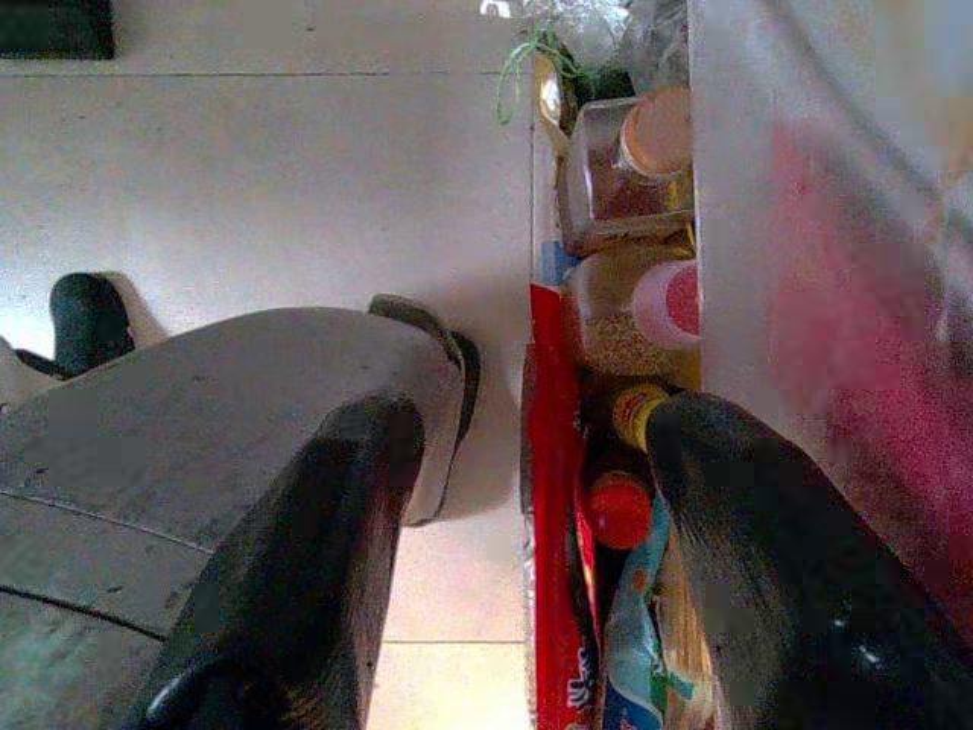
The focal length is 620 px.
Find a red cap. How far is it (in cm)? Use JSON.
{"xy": [619, 502], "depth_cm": 32.6}
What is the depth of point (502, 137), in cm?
60.0
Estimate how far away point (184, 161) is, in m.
0.61
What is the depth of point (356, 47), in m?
0.59
